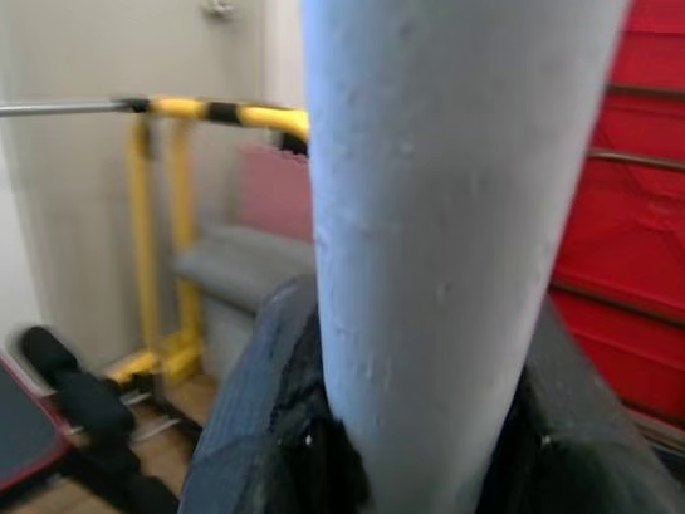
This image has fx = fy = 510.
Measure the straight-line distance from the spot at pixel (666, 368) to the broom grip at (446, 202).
~1.111 m.
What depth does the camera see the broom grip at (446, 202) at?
~0.055 m.
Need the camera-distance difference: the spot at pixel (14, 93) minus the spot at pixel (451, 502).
~0.862 m.
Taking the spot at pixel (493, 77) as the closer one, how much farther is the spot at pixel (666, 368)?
~0.916 m.
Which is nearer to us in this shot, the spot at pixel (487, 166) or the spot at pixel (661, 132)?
The spot at pixel (487, 166).
